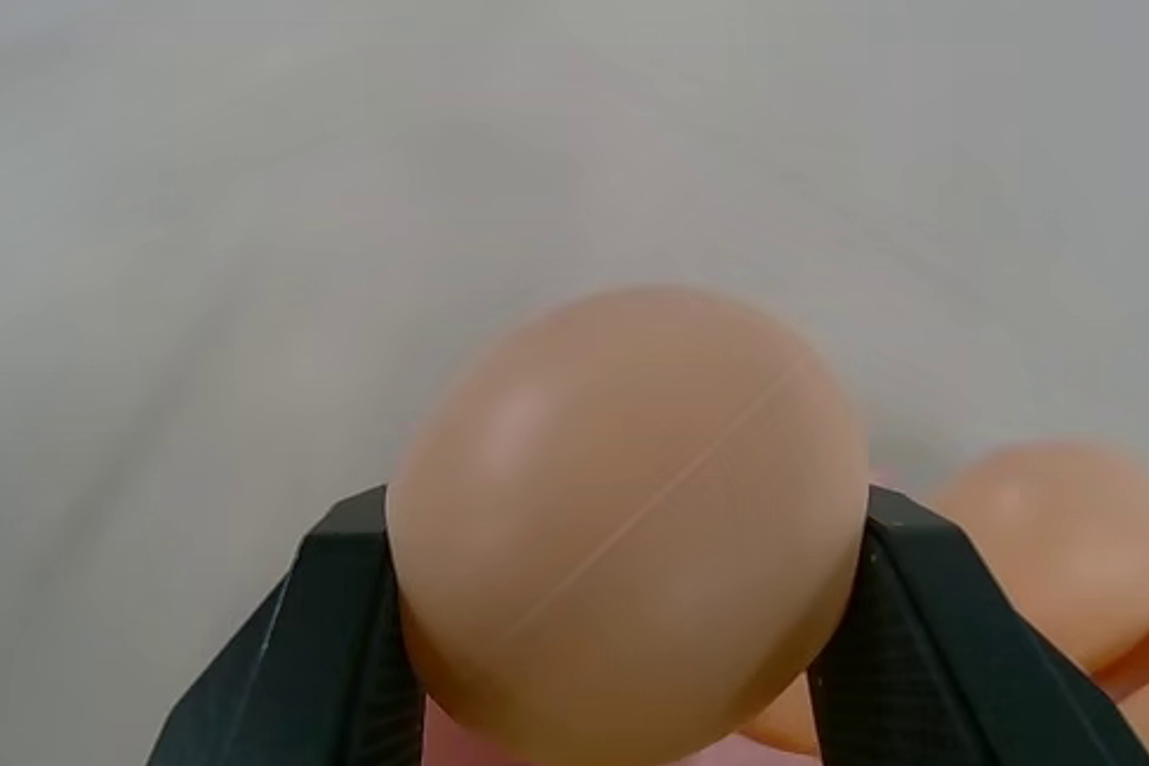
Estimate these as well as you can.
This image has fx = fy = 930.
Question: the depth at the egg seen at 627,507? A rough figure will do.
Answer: Close to 7 centimeters.

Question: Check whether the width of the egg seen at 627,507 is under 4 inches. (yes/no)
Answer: Yes.

